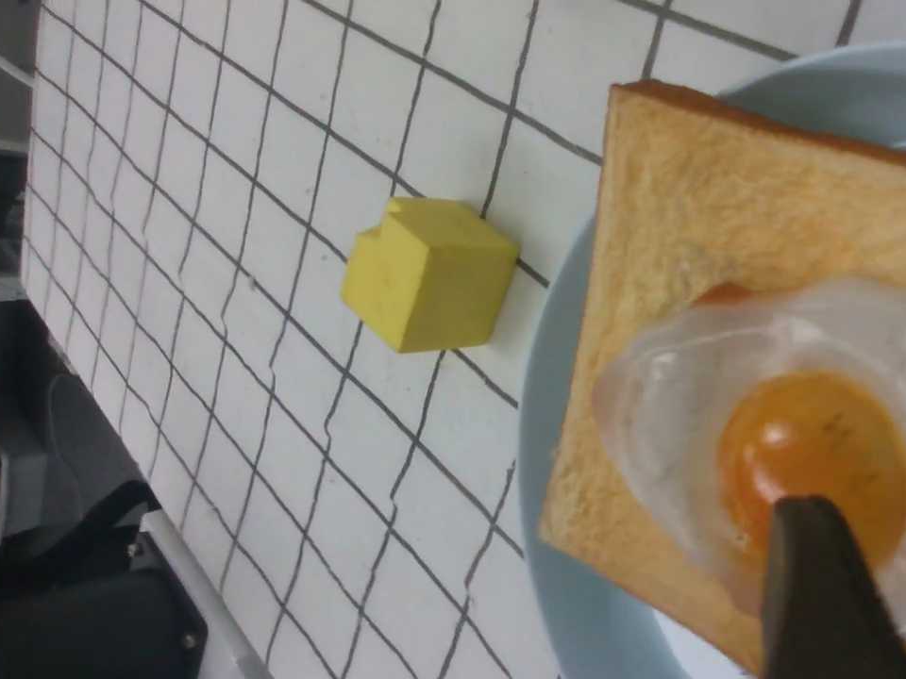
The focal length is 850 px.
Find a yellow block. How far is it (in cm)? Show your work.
Position in the image: (433, 260)
Endpoints: (352, 251), (502, 301)
Apparent size = √((502 - 352)² + (301 - 251)²) = 158 px
Physical size ≈ 4.9 cm
Distance from the camera = focal length × physical size / apparent size = 850 × 4.9 / 158 = 26.4 cm
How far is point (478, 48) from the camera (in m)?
0.279
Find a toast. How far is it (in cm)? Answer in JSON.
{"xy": [756, 204], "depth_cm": 17.3}
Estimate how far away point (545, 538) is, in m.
0.228
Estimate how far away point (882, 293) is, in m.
0.159
